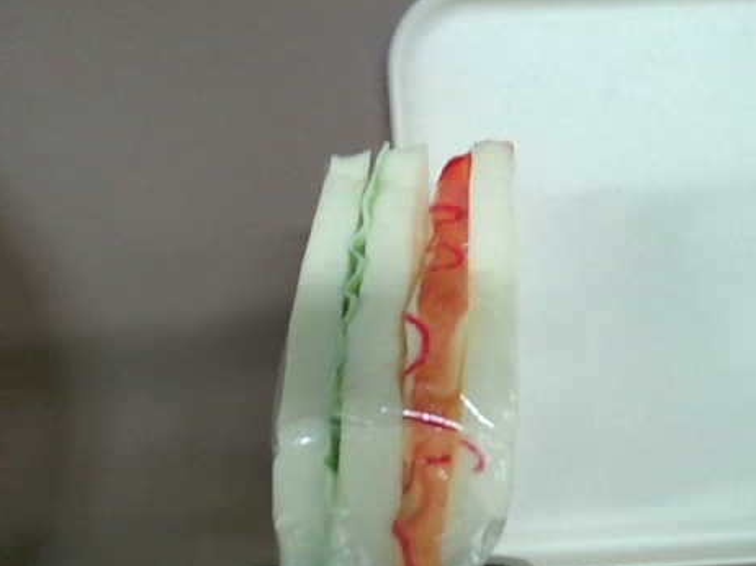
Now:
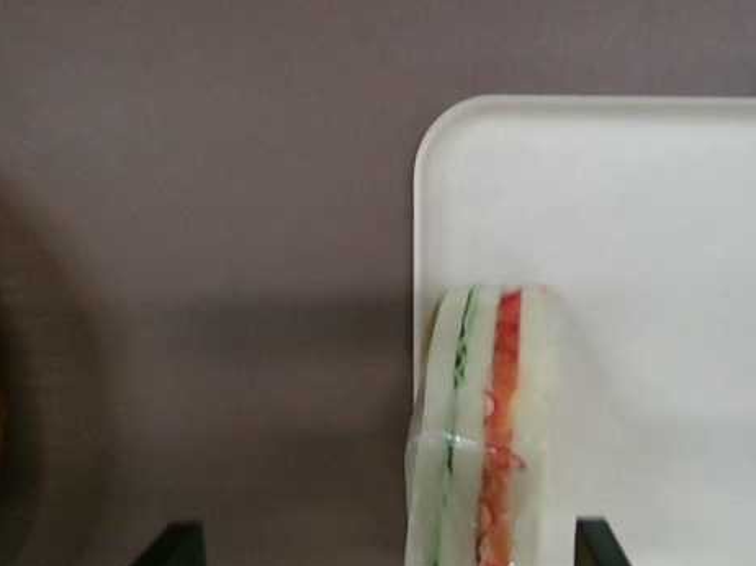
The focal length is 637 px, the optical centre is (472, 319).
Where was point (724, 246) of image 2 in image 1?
[717, 132]
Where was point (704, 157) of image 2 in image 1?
[692, 39]
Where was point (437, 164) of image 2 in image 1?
[413, 61]
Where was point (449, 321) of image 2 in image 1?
moved
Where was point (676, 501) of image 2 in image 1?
[685, 406]
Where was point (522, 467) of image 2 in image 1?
moved
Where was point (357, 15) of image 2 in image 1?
out of view
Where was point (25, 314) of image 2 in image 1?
out of view
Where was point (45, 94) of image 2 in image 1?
out of view
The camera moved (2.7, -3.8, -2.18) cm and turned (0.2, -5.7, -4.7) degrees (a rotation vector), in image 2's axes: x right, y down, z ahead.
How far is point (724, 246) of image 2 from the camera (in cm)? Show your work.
In image 1: (717, 132)
Lens distortion: small
With the camera's turn undone = (717, 132) rotated by (-0.2, 5.7, 4.7) degrees = (808, 150)
Shift in y = 150 - 246 = -96 px
Pixels from centre = 150 - 319 = -169 px
Depth = (focal length × move down - pixels from centre × move ahead) / shift = (637 × (-3.8) - (-169) × (-2.18)) / (-96) = (-2420.6 - 368.42) / (-96) = -2789.02 / (-96) = 29.1 cm
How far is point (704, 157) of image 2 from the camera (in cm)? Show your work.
In image 1: (692, 39)
Lens distortion: small
With the camera's turn undone = (692, 39) rotated by (-0.2, 5.7, 4.7) degrees = (789, 52)
Shift in y = 52 - 157 = -105 px
Pixels from centre = 52 - 319 = -267 px
Depth = (focal length × move down - pixels from centre × move ahead) / shift = (637 × (-3.8) - (-267) × (-2.18)) / (-105) = (-2420.6 - 582.06) / (-105) = -3002.66 / (-105) = 28.6 cm
